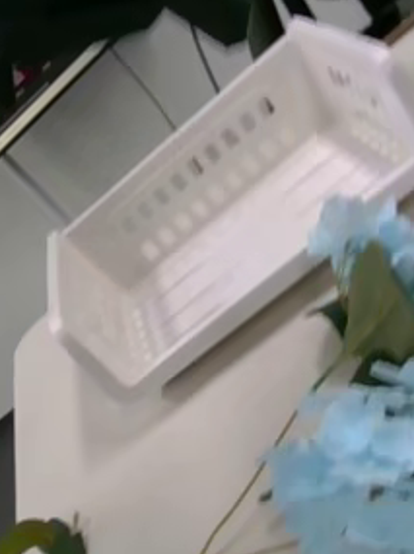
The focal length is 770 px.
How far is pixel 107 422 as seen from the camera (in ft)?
2.455

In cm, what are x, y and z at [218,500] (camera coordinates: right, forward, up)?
(0.9, 55.5, -16.6)

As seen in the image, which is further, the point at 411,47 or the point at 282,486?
the point at 411,47

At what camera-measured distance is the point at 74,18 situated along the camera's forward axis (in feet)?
1.102

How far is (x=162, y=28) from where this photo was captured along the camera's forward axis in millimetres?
2333

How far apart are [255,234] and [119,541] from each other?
35.7 cm

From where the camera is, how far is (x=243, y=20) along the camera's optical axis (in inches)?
12.61

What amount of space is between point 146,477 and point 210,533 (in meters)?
0.117

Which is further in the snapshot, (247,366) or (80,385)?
(80,385)

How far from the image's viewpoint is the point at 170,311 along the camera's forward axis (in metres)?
0.814

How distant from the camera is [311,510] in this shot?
1.163 feet

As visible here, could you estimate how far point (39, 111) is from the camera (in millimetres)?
2086

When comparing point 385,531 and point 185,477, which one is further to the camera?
point 185,477

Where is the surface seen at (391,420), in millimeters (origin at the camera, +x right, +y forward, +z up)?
(90, 374, -71)

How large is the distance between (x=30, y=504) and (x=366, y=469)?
46.5 cm

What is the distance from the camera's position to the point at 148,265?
91.8 cm

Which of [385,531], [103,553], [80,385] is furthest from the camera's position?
[80,385]

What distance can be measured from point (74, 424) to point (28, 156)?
1731 millimetres

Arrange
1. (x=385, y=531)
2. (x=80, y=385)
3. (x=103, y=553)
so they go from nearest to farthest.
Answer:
(x=385, y=531)
(x=103, y=553)
(x=80, y=385)

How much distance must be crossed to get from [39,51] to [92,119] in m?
2.117

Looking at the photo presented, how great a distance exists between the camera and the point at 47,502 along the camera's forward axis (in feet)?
2.322

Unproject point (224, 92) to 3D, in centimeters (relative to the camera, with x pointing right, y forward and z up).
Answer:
(1.7, 86.1, 19.6)

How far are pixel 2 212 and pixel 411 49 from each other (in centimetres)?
176.9
